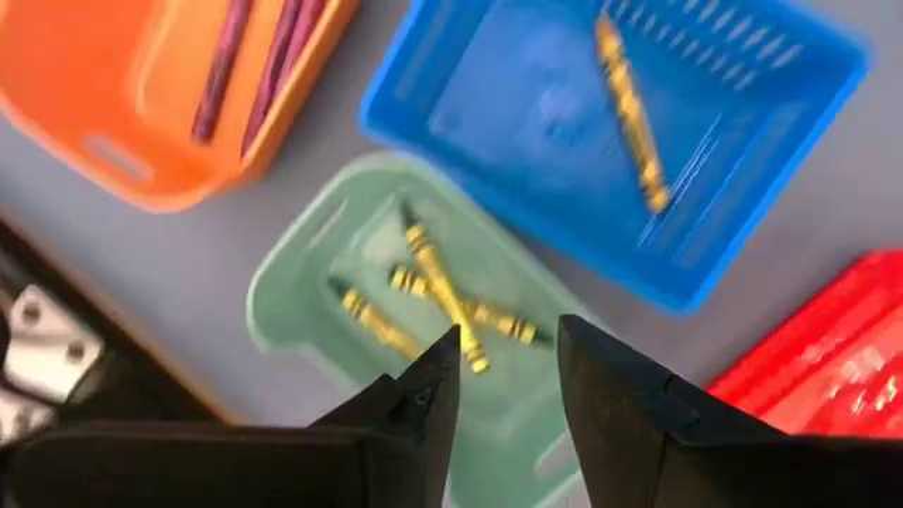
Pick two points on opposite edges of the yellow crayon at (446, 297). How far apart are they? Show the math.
Physical size: about 9.8 cm
Opposite edges: (401, 206), (484, 371)
Size in the image = sqrt((484 - 401)^2 + (371 - 206)^2) = 185 px
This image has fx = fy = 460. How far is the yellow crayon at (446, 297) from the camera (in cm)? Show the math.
Depth = focal length * physical size / size in the image = 460 * 9.8 / 185 = 24.4 cm
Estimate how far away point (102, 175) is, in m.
0.186
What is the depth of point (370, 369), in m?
0.232
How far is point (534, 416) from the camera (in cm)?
24.1
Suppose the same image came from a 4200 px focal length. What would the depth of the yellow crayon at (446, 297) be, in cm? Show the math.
Depth = focal length * physical size / size in the image = 4200 * 9.8 / 185 = 222.5 cm
